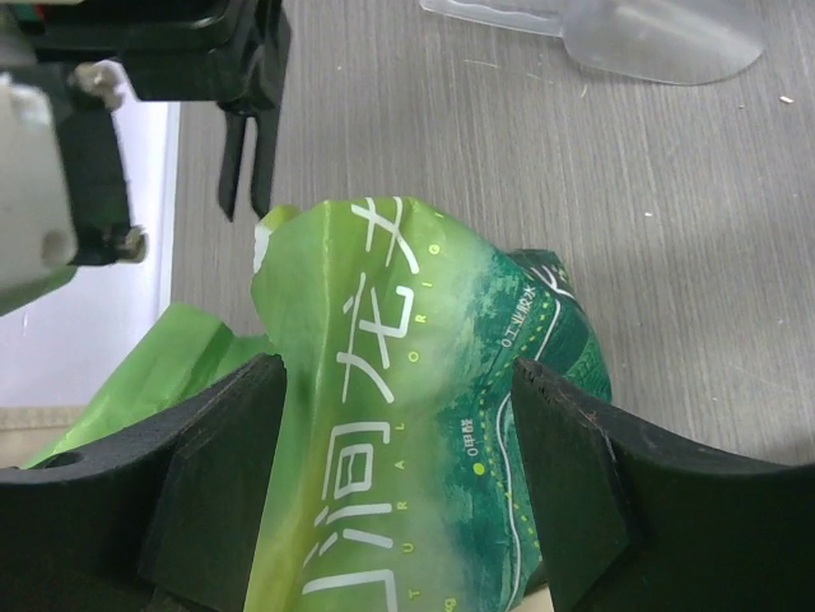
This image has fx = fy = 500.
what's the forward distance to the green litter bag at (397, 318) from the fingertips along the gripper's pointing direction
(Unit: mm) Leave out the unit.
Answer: 35
